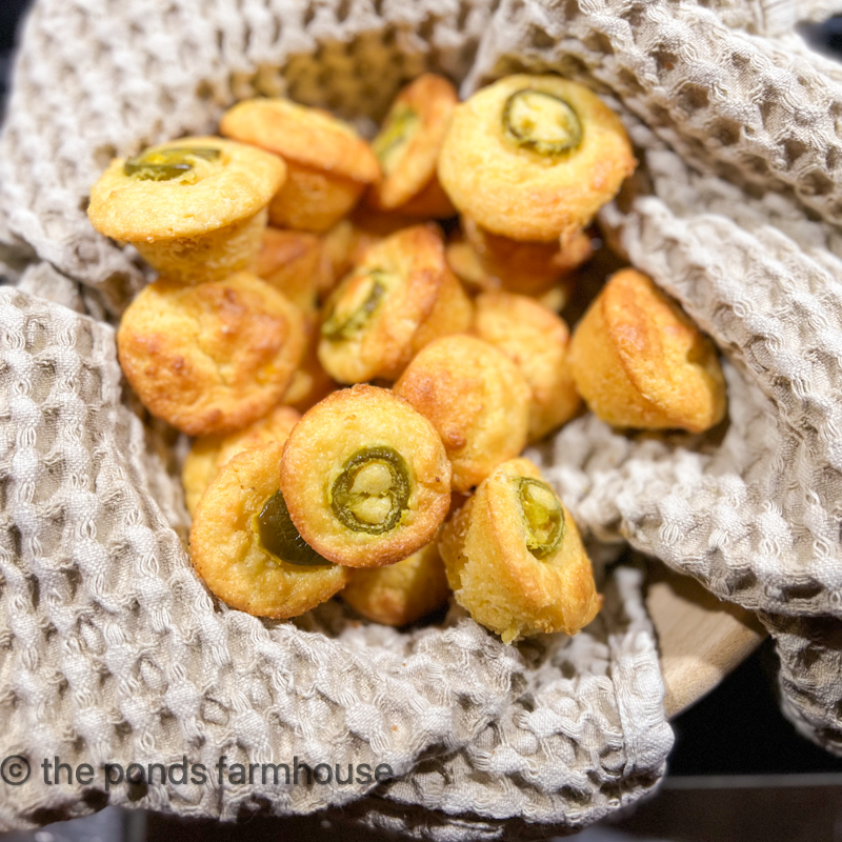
The actual length of the jalapeno slice at pixel (167, 162) is close to 2.4 centimeters.
From the image, the width of the golden brown muffin at pixel (535, 157) is estimated at 4.9 centimeters.
The estimated width of the browned muffin crust at pixel (209, 351) is 4.8 centimeters.
From one end to the other, the muffin top at pixel (184, 189) is roughly 4.9 centimeters.
From where the picture was taken, the jalapeno slice at pixel (167, 162) is about 26.1 centimeters away.
